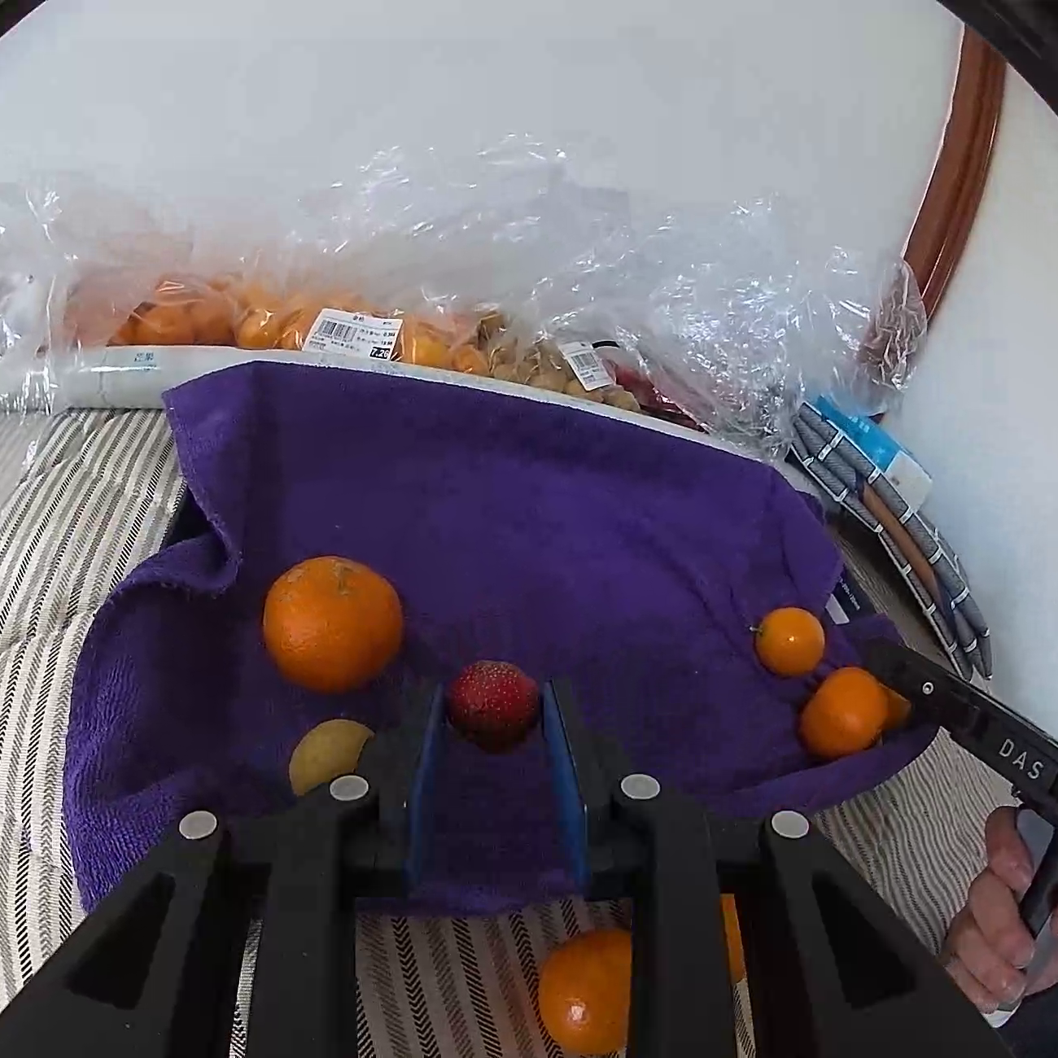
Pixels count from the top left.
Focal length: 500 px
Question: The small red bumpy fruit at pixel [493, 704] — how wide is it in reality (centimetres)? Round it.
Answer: That'd be about 2 cm.

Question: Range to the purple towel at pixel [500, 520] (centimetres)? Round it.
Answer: It's roughly 22 cm from the lens.

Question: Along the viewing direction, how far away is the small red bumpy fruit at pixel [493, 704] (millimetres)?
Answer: Roughly 109 mm.

